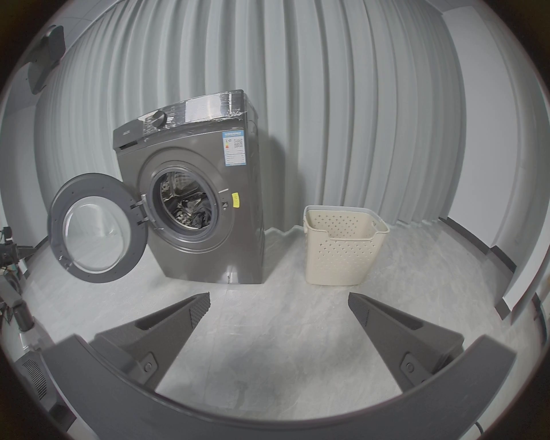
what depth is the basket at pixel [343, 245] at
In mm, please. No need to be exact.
roughly 593 millimeters
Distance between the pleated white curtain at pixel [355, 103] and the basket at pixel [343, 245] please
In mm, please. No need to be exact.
roughly 945 millimeters
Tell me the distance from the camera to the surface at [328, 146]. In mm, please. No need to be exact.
roughly 927 millimeters
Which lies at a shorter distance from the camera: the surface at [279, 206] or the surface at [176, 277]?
the surface at [176, 277]
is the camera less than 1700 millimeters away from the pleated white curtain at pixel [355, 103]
yes
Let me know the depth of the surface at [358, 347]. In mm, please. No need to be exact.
roughly 428 millimeters
